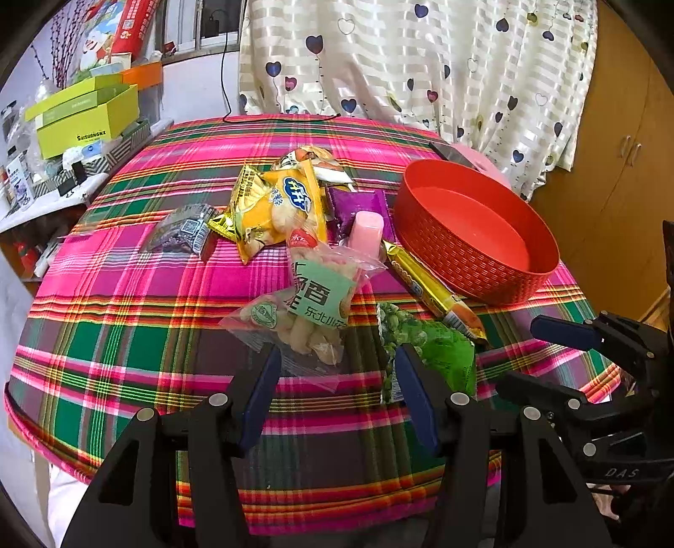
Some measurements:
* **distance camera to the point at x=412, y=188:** 32.6 cm
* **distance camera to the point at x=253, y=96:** 58.6 cm
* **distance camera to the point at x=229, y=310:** 18.9 cm
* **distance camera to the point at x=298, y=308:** 14.6 cm
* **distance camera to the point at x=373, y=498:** 11.4 cm
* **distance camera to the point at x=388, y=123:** 62.3 cm
